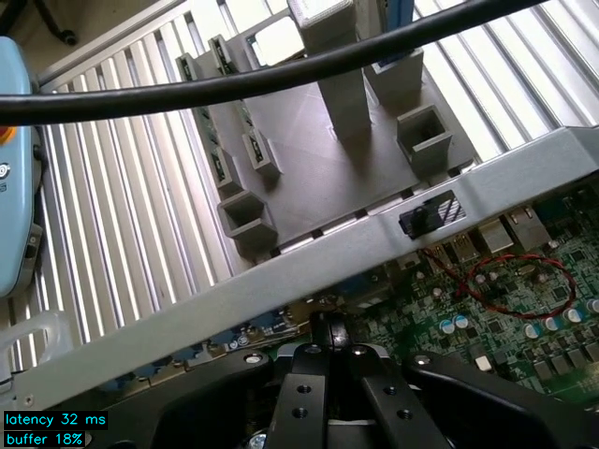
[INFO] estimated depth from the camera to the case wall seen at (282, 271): 5.0 inches
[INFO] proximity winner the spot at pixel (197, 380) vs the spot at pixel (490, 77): the spot at pixel (197, 380)
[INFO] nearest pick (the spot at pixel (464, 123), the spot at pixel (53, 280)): the spot at pixel (464, 123)
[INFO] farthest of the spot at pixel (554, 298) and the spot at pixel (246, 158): the spot at pixel (246, 158)
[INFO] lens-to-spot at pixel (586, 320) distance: 9.0 inches
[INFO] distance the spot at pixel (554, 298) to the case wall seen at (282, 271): 8.1 inches
